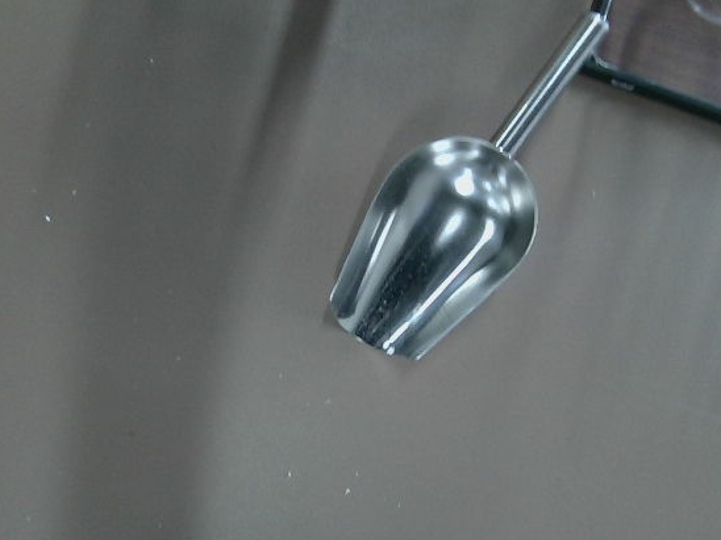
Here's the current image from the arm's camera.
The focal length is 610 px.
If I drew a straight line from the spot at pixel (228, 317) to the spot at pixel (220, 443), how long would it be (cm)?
Around 8.4 centimetres.
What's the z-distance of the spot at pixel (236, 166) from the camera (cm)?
It's about 38.8 centimetres away.
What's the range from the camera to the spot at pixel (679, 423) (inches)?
It's 16.8 inches away.
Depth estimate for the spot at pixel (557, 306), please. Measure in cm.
It's roughly 41.3 centimetres from the lens.
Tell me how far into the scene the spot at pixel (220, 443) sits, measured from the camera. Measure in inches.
The camera is 15.6 inches from the spot at pixel (220, 443).
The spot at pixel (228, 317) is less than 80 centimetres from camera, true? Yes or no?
yes
